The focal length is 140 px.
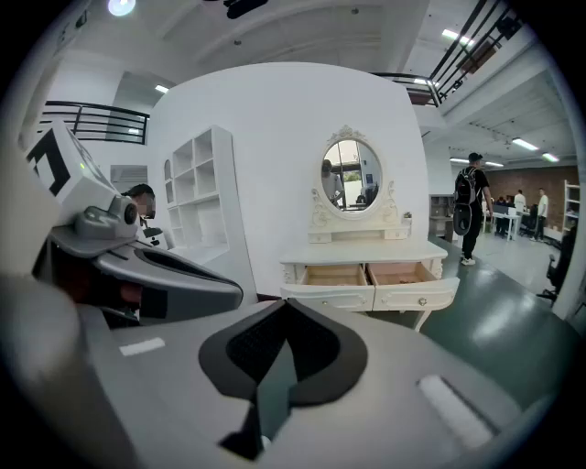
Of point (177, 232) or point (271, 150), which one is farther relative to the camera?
point (177, 232)

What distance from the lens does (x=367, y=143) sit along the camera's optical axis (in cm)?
84.1

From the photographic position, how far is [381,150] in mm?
835

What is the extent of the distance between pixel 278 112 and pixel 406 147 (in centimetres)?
108.8

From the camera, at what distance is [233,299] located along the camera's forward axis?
9.5cm

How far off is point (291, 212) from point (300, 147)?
1.770 ft

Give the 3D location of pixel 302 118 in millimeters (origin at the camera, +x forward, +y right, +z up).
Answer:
(951, 92, 936)

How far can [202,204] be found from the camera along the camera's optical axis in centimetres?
149.3

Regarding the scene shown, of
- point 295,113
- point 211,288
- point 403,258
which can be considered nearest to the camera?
point 211,288

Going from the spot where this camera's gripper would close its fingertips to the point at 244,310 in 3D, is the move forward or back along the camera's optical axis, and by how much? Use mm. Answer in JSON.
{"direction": "back", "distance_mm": 21}

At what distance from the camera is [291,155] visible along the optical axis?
106.1cm

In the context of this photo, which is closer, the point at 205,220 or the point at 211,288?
the point at 211,288

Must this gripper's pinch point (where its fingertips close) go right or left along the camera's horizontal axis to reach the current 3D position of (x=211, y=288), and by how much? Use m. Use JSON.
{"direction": "left", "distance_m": 0.047}

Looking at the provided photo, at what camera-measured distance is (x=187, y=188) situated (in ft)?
4.468

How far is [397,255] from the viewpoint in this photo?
647mm

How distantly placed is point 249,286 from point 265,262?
33.5 centimetres

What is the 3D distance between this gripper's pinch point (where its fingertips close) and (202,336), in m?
0.067

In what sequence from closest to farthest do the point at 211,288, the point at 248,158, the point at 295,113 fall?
the point at 211,288, the point at 295,113, the point at 248,158

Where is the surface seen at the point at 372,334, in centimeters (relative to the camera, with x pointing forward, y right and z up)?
(5.3, 4.0, -5.0)

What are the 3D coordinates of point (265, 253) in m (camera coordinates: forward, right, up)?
(1.371, -0.264, -0.209)

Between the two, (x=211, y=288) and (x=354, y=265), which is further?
(x=354, y=265)

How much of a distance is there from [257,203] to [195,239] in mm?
970

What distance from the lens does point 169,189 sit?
129.3 centimetres

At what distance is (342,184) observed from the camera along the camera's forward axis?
3.304ft

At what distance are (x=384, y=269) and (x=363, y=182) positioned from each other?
2.133 feet

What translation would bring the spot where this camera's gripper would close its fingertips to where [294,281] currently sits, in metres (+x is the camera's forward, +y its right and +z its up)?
(0.738, 0.026, -0.257)

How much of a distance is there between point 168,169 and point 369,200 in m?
2.150
